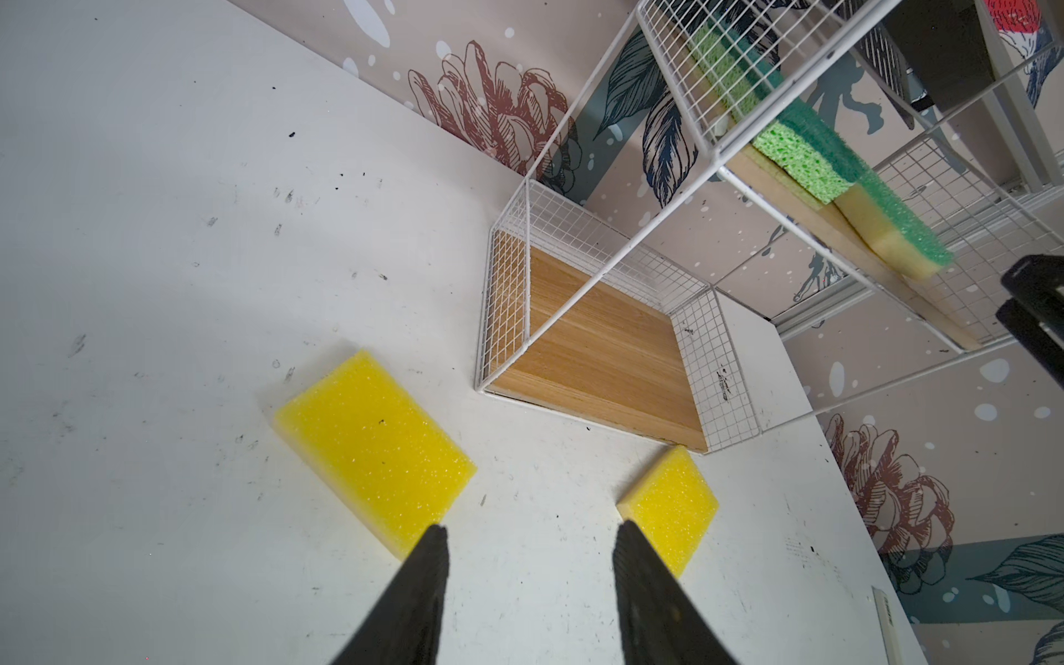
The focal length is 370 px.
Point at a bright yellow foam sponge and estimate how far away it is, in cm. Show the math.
Location: (363, 435)
Endpoints: (315, 384), (442, 517)
Apparent span = sqrt((442 - 315)**2 + (517 - 384)**2) = 184 px
True span ~ 11.3 cm
Distance from the camera = focal length * true span / apparent span = 370 * 11.3 / 184 = 22.7 cm
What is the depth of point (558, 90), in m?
0.50
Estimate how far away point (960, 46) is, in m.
0.32
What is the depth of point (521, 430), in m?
0.33
